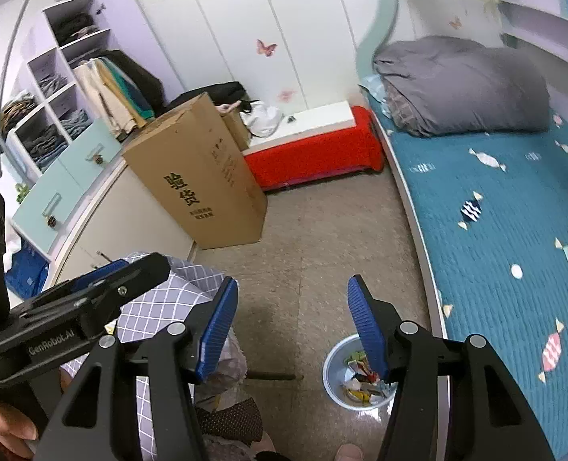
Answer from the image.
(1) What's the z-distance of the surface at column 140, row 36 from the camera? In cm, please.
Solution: 100.5 cm
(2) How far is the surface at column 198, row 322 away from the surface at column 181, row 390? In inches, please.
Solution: 1.3 in
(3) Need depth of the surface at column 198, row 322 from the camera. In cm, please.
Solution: 8.3 cm
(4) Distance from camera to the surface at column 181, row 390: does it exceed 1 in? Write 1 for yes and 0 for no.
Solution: 1
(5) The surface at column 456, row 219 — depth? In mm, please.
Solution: 599 mm
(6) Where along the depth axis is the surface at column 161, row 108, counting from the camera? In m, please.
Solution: 1.250 m
